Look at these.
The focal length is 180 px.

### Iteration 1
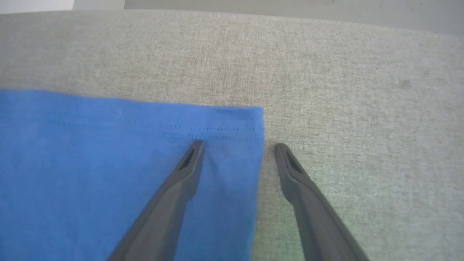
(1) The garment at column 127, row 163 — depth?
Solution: 11.3cm
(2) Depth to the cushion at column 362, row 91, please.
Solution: 12.1cm

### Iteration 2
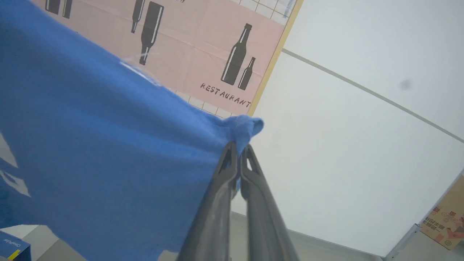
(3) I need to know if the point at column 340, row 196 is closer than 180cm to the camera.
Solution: Yes

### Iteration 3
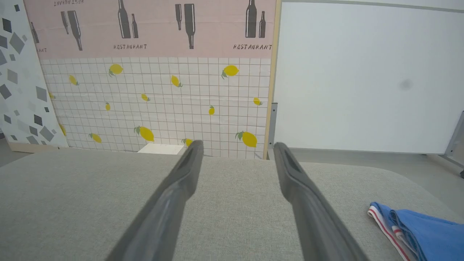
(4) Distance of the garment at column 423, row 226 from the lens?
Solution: 22.6cm
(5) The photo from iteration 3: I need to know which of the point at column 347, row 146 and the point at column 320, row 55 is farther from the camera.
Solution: The point at column 347, row 146
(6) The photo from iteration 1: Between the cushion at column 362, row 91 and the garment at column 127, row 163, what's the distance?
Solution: 16.4cm
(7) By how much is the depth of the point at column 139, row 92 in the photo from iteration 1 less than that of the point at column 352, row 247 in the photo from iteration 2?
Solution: 77.7cm
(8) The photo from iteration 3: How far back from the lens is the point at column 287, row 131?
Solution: 101.8cm
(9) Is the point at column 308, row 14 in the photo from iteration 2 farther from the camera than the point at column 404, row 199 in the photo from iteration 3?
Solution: Yes
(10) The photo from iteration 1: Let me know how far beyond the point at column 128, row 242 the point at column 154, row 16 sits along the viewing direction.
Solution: 8.2cm
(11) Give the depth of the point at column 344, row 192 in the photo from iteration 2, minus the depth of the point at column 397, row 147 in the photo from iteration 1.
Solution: 68.4cm
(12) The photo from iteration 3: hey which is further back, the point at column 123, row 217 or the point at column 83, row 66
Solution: The point at column 83, row 66
